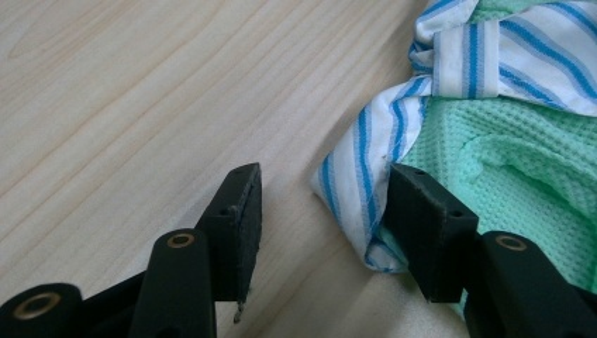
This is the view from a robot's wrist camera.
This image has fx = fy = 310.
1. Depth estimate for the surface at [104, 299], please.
The surface at [104, 299] sits about 6.1 centimeters away.
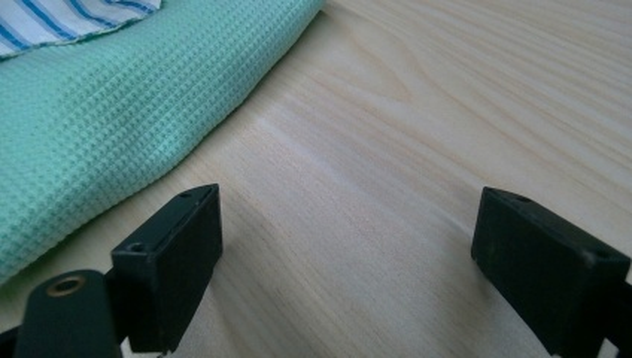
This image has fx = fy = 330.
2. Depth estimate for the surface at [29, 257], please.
The surface at [29, 257] sits about 9.5 centimeters away.
